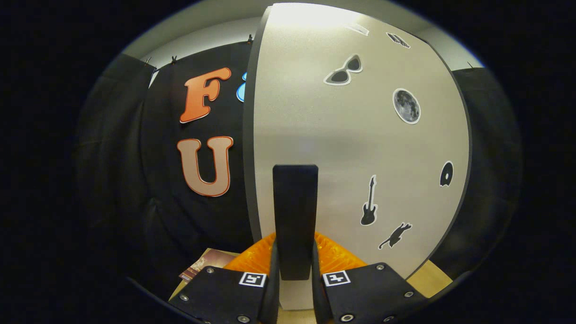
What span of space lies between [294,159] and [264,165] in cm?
2.9

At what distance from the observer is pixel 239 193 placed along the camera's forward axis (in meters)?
0.67

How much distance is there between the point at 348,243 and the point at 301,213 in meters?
0.09

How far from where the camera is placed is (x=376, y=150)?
0.435 feet

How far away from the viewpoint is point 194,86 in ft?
1.99

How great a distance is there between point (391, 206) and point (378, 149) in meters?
0.07

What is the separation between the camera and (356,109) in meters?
0.13

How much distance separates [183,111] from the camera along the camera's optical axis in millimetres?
624

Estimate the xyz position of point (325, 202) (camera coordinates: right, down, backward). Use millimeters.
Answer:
(36, 44, -142)

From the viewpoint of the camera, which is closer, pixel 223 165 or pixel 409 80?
pixel 409 80

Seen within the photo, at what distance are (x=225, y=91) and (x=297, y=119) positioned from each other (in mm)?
663

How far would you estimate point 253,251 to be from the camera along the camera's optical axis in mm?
101

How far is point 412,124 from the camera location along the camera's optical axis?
0.12m

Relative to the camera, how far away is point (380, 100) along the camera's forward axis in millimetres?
125

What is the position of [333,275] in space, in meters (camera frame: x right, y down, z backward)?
(0.024, 0.070, -0.059)

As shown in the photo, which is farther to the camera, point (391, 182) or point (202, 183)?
point (202, 183)

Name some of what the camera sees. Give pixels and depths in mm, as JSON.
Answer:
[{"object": "cat-ish silhouette", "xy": [394, 236], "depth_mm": 143}, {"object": "guitar", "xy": [369, 203], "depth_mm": 139}, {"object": "moon", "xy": [406, 106], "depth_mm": 122}, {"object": "shoe cabinet door", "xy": [357, 148], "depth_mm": 134}]
